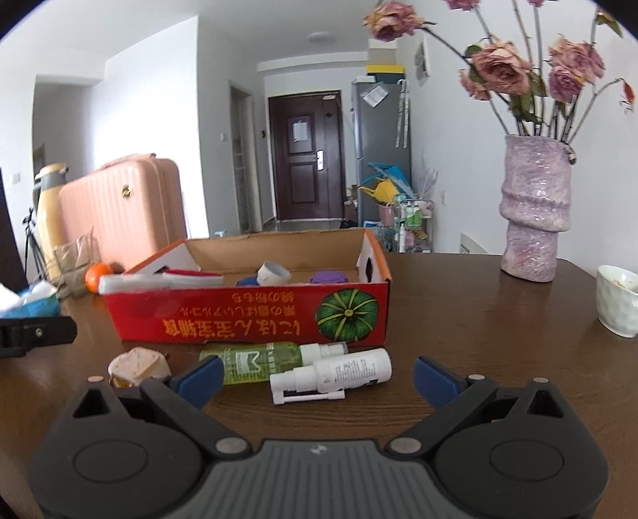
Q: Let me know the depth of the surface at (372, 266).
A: Approximately 0.37 m.
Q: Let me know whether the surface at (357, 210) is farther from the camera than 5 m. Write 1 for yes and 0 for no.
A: 0
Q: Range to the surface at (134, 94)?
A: Approximately 2.18 m.
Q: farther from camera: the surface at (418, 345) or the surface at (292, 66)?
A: The surface at (292, 66).
